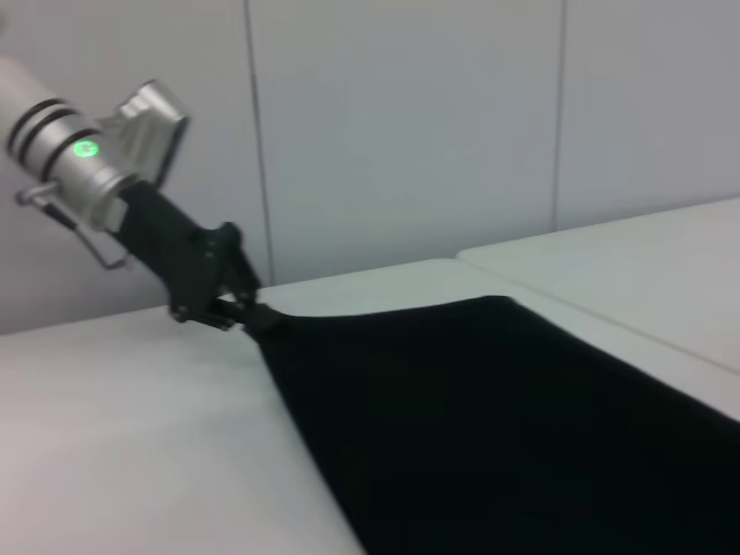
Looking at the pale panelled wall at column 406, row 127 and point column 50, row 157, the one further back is the pale panelled wall at column 406, row 127.
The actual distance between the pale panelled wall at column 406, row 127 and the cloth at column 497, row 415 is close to 47.6 centimeters.
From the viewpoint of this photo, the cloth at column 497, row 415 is 46.2 centimeters away.
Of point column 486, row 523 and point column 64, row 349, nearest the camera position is point column 486, row 523.
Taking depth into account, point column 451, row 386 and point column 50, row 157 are 33.6 centimeters apart.
